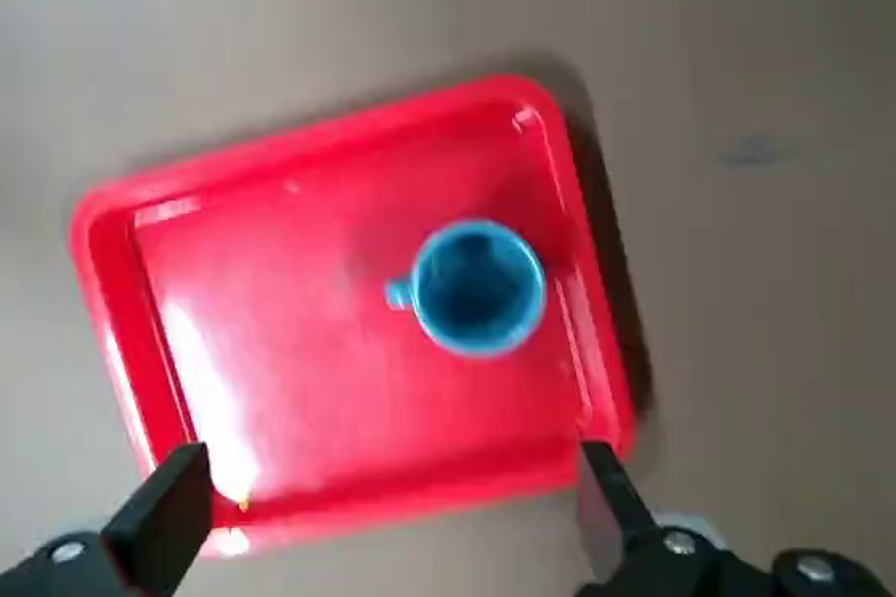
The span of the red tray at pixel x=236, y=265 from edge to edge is 0.329 m.
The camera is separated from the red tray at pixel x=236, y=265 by 0.433 m.
